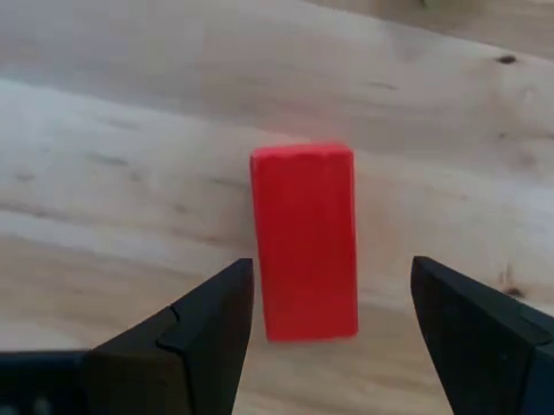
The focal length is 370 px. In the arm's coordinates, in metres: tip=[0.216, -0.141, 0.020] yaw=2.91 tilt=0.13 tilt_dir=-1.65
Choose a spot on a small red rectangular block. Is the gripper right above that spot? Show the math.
Small red rectangular block: pixel (304, 240)
Spot straight below the gripper: (335, 258)
Error right in the picture: about -0.010 m
Error up in the picture: about 0.006 m
Picture right, in the arm's axes = (cos(yaw), sin(yaw)) = (cos(2.91), sin(2.91)) = (-0.973, 0.230)
Picture up, in the arm's axes = (-sin(yaw), cos(yaw)) = (-0.230, -0.973)
Move = error right * picture right + error up * picture up = -0.010 * (-0.973, 0.230) + 0.006 * (-0.230, -0.973) = (0.008, -0.008) m
Target = tip + move = (0.216, -0.141) + (0.008, -0.008) = (0.224, -0.149) m
Distance to move = sqrt(0.008^2 + (-0.008)^2) = 0.011 m
Lined up (within 0.02 m)? 0.011 < 0.02, so yes
